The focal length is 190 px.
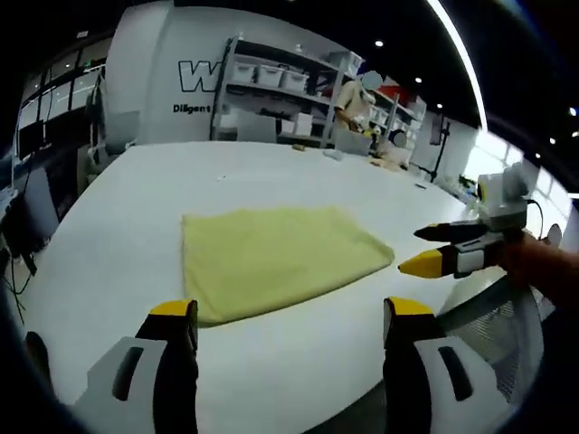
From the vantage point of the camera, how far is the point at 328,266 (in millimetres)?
303

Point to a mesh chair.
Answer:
(493, 321)

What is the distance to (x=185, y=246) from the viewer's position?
0.268 metres

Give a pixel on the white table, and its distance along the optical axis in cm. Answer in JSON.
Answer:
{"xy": [271, 172], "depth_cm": 65.6}

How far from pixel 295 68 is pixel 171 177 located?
9.482ft

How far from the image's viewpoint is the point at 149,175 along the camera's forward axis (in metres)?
0.460

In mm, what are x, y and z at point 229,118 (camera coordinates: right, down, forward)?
(-688, -1045, 1778)

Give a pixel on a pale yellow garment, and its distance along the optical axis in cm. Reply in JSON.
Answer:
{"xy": [277, 256], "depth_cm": 29.9}

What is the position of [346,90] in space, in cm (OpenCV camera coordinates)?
(48.0, -113.8, 141.7)

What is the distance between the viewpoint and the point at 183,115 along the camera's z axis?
6.442 ft

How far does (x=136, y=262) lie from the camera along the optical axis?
0.688ft

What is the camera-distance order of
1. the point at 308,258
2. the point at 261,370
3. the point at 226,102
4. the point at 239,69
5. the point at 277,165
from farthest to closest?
1. the point at 226,102
2. the point at 239,69
3. the point at 277,165
4. the point at 308,258
5. the point at 261,370

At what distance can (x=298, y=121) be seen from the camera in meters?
2.326

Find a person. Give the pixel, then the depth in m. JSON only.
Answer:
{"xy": [357, 104], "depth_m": 1.439}

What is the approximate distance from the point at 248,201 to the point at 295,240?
16.5cm

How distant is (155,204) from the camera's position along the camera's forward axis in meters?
0.345

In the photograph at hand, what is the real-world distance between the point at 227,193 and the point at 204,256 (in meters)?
0.228

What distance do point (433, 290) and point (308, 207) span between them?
1.148ft

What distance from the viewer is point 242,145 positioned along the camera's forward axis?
0.983 metres

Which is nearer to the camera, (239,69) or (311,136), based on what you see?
(239,69)

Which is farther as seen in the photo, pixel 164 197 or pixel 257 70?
pixel 257 70
